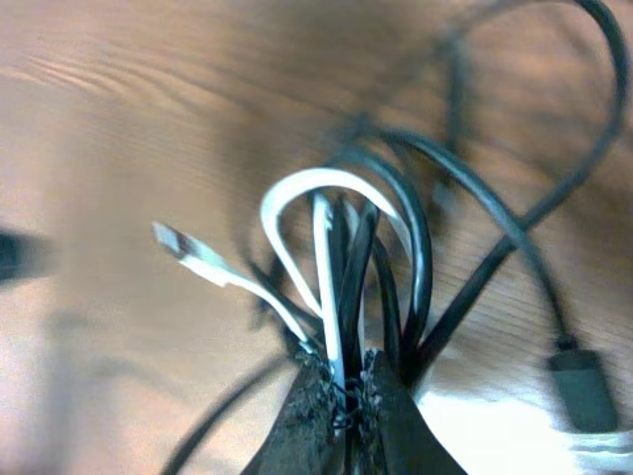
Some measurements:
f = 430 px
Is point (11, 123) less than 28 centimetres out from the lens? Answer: No.
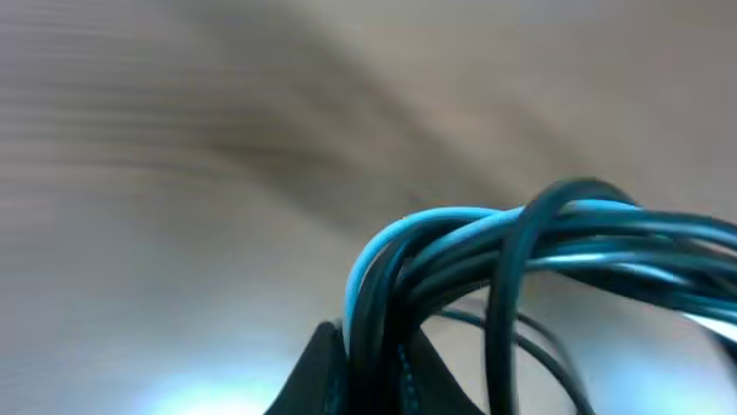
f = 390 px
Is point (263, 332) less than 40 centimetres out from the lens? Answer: Yes.
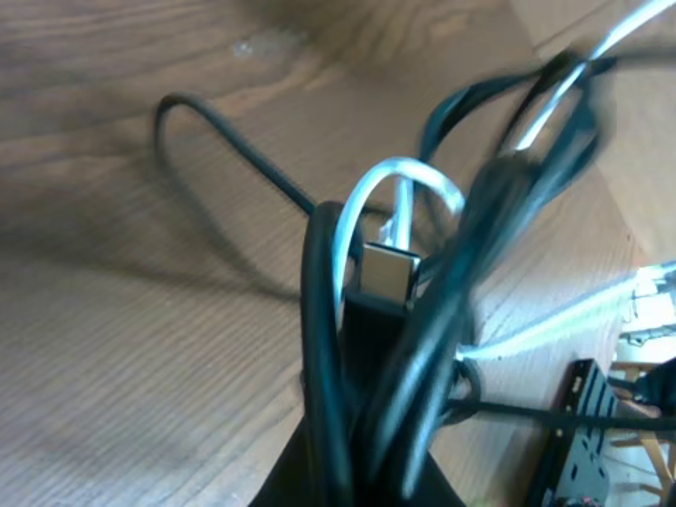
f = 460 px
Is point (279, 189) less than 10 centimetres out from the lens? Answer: No.
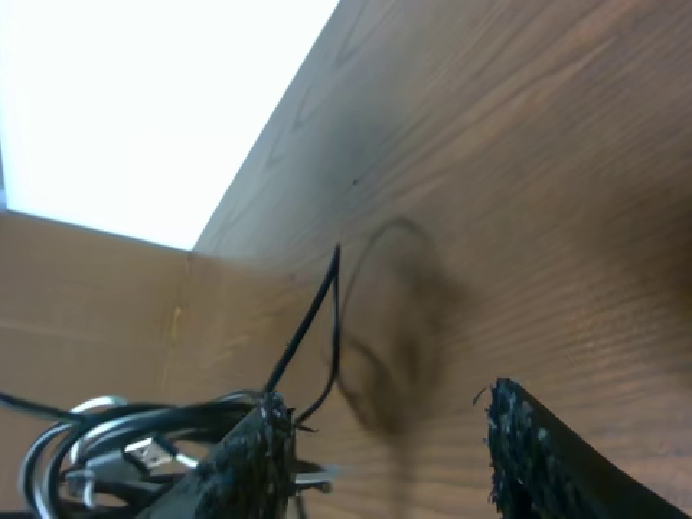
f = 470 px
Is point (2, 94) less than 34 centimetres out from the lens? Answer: No.
